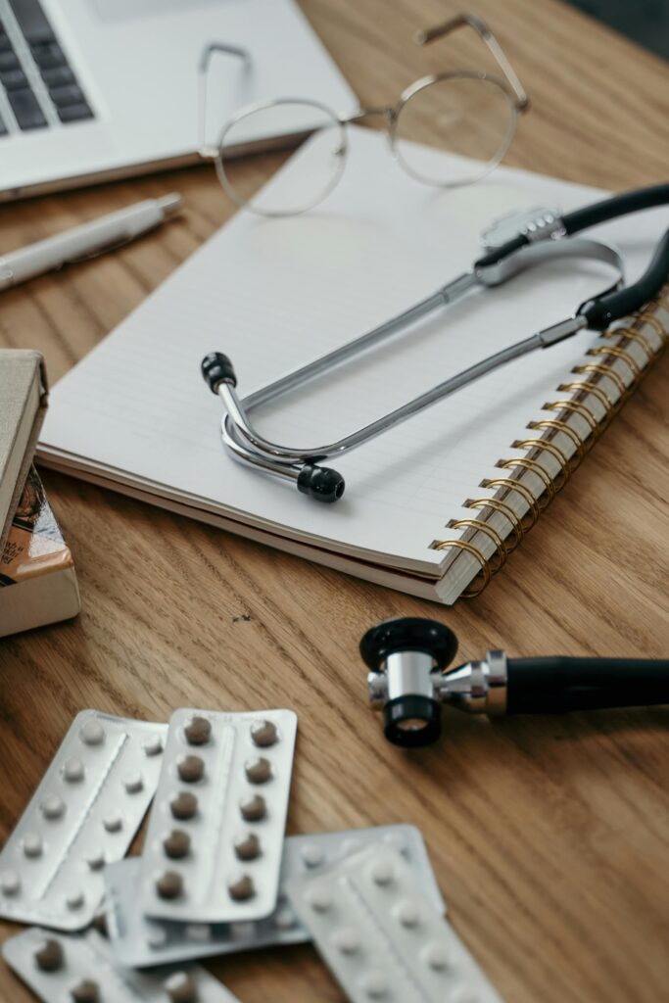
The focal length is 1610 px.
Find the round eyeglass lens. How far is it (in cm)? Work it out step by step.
Position in the image: (281, 136)
Edge pixels: (220, 180), (345, 131)
Size in pixels = sqrt((345 - 220)^2 + (180 - 131)^2) = 134 px
Actual size: about 5.4 cm
Distance = focal length * actual size / size in pixels = 1610 * 5.4 / 134 = 64.9 cm
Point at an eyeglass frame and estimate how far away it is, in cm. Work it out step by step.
Position in the image: (363, 114)
Edge pixels: (201, 137), (519, 80)
Size in pixels = sqrt((519 - 201)^2 + (137 - 80)^2) = 323 px
Actual size: about 13.4 cm
Distance = focal length * actual size / size in pixels = 1610 * 13.4 / 323 = 66.8 cm
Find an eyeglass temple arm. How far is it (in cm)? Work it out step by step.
Position in the image: (205, 87)
Edge pixels: (198, 152), (223, 42)
Size in pixels = sqrt((223 - 198)^2 + (152 - 42)^2) = 113 px
Actual size: about 4.6 cm
Distance = focal length * actual size / size in pixels = 1610 * 4.6 / 113 = 65.5 cm
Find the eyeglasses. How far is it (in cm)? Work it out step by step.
Position in the image: (410, 122)
Edge pixels: (203, 156), (528, 105)
Size in pixels = sqrt((528 - 203)^2 + (156 - 105)^2) = 329 px
Actual size: about 13.5 cm
Distance = focal length * actual size / size in pixels = 1610 * 13.5 / 329 = 66.1 cm
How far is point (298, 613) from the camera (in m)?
0.50
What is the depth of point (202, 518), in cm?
52.4
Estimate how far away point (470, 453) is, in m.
0.53
